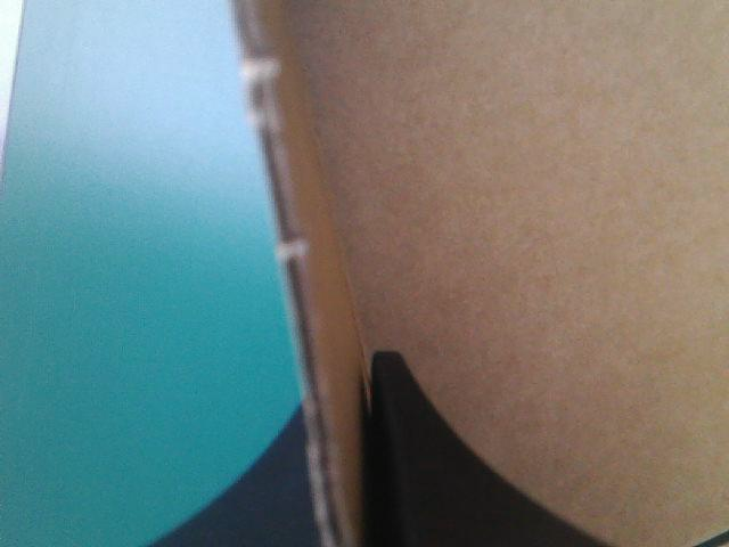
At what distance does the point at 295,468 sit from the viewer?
0.245ft

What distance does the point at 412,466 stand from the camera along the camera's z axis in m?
0.075

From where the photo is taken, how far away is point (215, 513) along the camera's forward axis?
2.54 inches

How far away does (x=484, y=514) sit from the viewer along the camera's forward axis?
6.3 cm

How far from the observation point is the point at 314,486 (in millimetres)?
72

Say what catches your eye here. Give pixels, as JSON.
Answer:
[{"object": "upright wall", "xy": [332, 365]}]

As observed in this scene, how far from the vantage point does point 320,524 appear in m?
0.062
